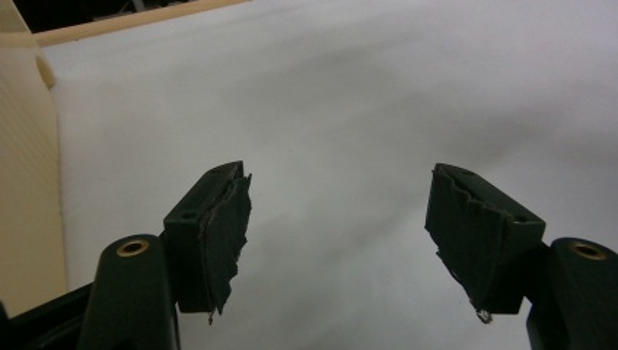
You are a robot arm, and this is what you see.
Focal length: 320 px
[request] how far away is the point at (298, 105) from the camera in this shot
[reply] roughly 255 mm
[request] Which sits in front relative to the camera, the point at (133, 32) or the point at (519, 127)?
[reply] the point at (519, 127)
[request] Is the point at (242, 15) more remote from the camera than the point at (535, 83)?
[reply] yep
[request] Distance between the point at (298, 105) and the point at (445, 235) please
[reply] roughly 186 mm
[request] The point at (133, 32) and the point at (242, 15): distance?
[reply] roughly 122 mm
